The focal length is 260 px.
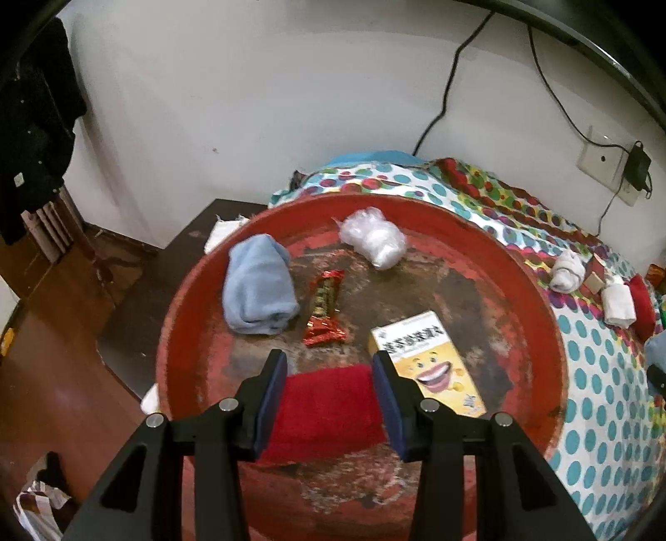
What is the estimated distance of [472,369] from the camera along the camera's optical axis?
0.18 metres

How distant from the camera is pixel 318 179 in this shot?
1.076ft

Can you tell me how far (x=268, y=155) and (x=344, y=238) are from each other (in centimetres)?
34.8

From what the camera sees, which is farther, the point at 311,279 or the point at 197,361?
the point at 311,279

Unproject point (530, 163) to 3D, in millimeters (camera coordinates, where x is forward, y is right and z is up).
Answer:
(277, 325, 199)

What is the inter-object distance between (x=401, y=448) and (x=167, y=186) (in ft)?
2.96

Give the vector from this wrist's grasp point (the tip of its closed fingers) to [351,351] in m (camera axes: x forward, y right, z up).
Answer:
(0.062, 0.018, -0.015)

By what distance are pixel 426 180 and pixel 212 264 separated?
11.29 inches

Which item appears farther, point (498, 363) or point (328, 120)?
point (328, 120)

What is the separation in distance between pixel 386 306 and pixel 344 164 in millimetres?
240

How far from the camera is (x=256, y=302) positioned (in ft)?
0.58

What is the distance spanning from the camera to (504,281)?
21.5 cm

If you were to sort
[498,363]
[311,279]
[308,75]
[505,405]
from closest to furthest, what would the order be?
1. [505,405]
2. [498,363]
3. [311,279]
4. [308,75]

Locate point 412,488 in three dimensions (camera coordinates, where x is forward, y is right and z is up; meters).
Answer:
(0.124, 0.056, -0.134)

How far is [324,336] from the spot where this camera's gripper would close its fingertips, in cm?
6.0

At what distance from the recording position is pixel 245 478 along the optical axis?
13.0 centimetres

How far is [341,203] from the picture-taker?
0.878ft

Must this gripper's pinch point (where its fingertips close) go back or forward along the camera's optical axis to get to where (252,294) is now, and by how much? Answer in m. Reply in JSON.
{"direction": "forward", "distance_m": 0.045}

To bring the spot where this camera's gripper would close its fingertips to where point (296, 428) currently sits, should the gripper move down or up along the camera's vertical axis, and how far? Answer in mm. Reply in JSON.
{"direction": "down", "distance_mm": 37}

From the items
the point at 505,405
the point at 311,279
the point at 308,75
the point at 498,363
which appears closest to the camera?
the point at 505,405

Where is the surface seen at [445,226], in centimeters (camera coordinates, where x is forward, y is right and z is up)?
(25.3, 12.8, 6.6)

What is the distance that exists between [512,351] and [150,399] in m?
0.46

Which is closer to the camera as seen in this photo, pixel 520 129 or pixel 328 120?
pixel 520 129

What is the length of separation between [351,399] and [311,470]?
67 mm

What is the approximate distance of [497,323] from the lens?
0.652ft

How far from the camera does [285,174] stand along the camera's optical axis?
1.631 feet

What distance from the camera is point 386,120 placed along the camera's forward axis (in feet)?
1.11
